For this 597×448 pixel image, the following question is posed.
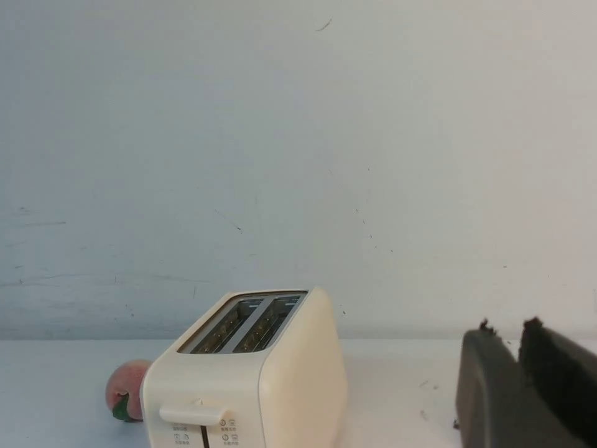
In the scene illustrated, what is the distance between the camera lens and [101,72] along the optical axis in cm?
84.7

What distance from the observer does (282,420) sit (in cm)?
45.6

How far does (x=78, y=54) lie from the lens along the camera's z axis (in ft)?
2.784

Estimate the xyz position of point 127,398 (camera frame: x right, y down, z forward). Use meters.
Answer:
(-0.217, 0.222, 0.711)

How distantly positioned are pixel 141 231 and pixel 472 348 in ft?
2.853

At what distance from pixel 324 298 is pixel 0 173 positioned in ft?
2.162

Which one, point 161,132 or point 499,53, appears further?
point 161,132

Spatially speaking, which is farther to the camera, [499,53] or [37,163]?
[37,163]

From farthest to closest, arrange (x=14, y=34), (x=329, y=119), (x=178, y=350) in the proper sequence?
(x=14, y=34), (x=329, y=119), (x=178, y=350)

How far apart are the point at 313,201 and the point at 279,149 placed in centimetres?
9.0

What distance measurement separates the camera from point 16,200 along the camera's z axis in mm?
969

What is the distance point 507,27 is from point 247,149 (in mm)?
370

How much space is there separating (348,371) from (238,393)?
35.8 centimetres

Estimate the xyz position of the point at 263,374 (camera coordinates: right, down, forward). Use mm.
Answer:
(-28, 122, 455)

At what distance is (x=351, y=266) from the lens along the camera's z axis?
2.751ft

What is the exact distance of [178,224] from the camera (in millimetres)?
897

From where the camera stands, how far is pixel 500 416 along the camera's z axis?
0.265ft

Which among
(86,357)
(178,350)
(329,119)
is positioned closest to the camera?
(178,350)

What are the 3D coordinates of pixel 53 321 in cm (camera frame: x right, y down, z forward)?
(-45.7, 18.2, 104.3)

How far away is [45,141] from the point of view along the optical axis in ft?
2.995

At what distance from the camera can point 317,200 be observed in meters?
0.817

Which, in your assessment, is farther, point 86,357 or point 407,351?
point 86,357

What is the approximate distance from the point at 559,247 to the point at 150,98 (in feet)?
1.985
